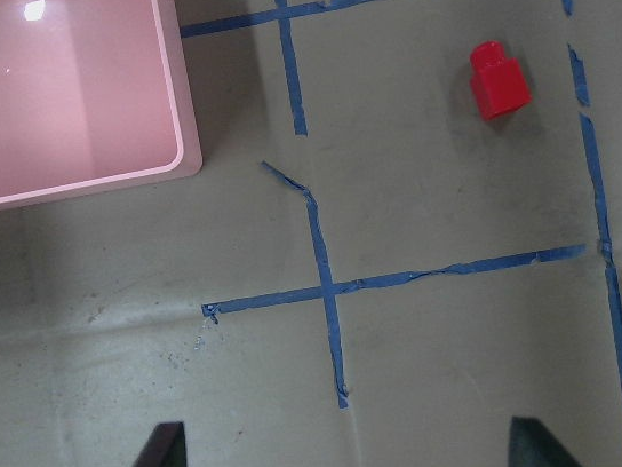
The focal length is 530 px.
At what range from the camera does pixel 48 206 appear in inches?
18.11

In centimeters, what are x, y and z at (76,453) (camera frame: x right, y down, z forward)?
(-20.6, 19.3, 46.1)

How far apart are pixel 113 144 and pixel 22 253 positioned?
125 mm

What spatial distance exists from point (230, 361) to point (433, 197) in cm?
22.4

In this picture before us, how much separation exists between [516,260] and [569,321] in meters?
0.07

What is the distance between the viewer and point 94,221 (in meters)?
0.46

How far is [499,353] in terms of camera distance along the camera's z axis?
1.485ft

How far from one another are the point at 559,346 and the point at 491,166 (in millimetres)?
163

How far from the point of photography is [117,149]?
455 millimetres

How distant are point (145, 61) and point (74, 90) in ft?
0.22

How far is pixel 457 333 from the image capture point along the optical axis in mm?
453

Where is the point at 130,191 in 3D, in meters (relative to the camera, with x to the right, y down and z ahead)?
(-0.156, -0.036, 0.458)

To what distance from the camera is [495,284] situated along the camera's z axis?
45.2 centimetres

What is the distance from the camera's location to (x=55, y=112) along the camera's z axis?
45.5 cm

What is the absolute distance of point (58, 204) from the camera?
46.0cm

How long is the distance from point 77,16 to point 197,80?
117 mm

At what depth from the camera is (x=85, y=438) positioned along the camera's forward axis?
461mm

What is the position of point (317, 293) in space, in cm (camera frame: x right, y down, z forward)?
(0.5, 5.2, 45.6)
